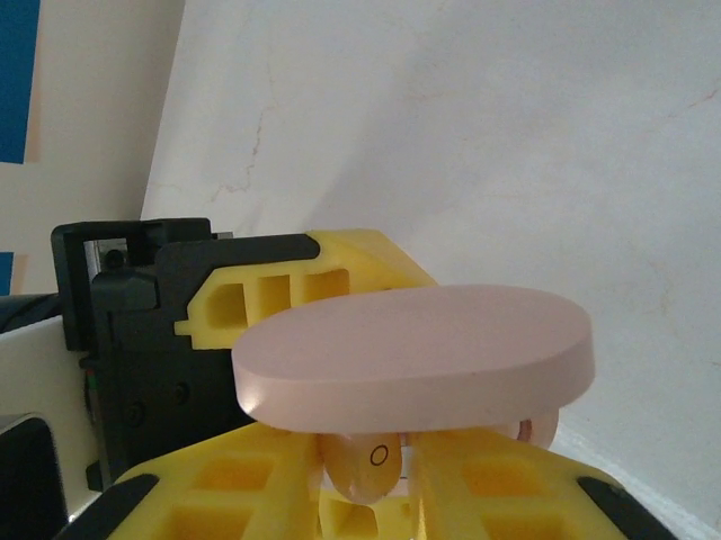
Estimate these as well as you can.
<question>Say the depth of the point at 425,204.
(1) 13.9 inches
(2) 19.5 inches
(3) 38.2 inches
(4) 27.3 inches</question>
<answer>(1)</answer>
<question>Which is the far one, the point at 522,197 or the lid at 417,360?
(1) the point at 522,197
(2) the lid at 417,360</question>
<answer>(1)</answer>
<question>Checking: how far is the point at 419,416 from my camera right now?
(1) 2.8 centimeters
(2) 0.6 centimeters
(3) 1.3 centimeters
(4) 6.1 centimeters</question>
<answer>(4)</answer>
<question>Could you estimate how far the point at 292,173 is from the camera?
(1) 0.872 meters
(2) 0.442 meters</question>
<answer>(2)</answer>
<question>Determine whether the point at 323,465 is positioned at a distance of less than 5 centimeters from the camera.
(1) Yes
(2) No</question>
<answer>(2)</answer>
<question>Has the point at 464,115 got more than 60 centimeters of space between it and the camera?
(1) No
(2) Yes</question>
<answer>(1)</answer>
